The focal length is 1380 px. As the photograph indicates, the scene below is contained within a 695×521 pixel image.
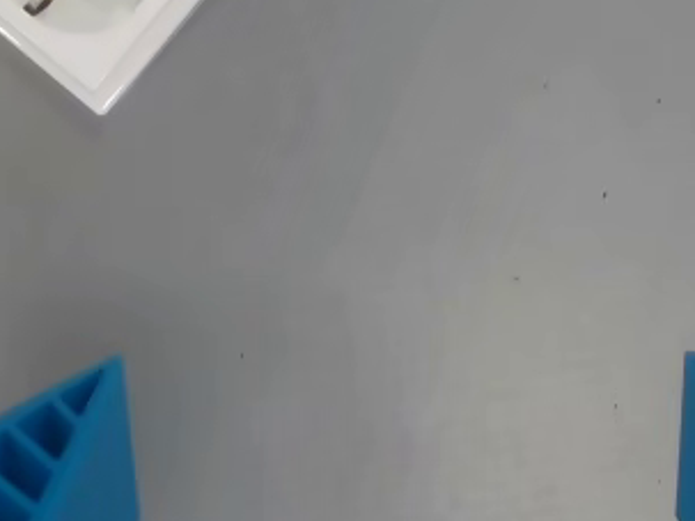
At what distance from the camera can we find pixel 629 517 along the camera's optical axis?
477mm

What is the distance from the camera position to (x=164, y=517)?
0.481 meters

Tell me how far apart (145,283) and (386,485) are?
0.354ft

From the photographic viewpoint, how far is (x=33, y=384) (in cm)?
46.5

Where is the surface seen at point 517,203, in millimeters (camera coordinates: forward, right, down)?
(438, 54, -18)

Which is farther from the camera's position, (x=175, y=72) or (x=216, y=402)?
(x=216, y=402)

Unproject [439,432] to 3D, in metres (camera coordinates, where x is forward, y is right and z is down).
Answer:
(0.468, 0.031, 0.058)

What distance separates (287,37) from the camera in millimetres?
422

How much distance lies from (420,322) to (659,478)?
102 millimetres

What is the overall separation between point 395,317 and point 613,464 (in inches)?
3.66

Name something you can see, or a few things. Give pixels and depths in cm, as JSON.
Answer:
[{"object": "grey table", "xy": [416, 278], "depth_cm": 44.8}]

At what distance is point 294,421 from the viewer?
0.467 meters

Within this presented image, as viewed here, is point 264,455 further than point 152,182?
Yes

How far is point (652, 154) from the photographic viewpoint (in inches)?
16.99

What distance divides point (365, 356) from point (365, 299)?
2.1cm

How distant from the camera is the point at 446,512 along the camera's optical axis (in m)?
0.478

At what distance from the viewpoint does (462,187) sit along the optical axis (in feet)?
1.434
